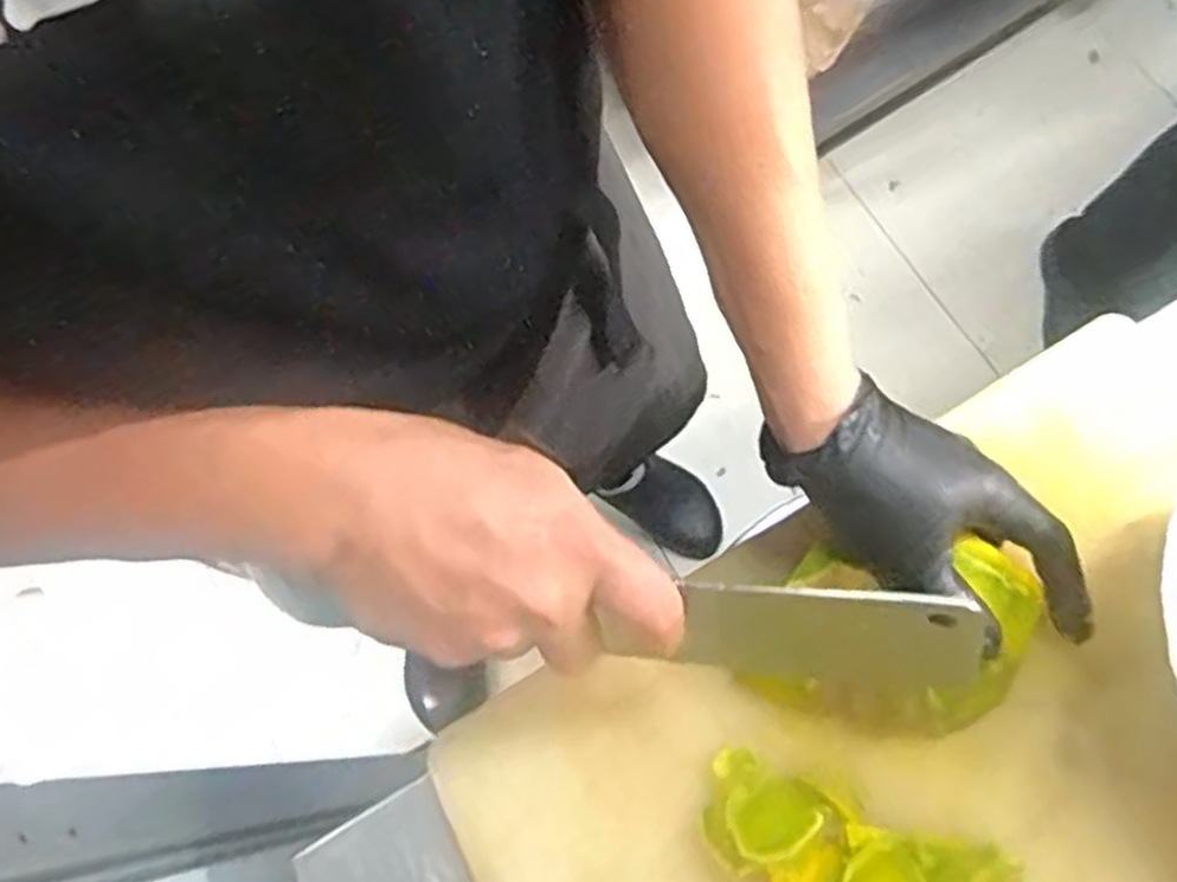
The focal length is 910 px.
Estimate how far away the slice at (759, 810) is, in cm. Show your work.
Endpoints: (703, 813), (831, 813)
True span ≈ 6.0 cm
Apparent span = 831 - 703 = 128 px
Distance = focal length · true span / apparent span = 910 · 6.0 / 128 = 42.7 cm
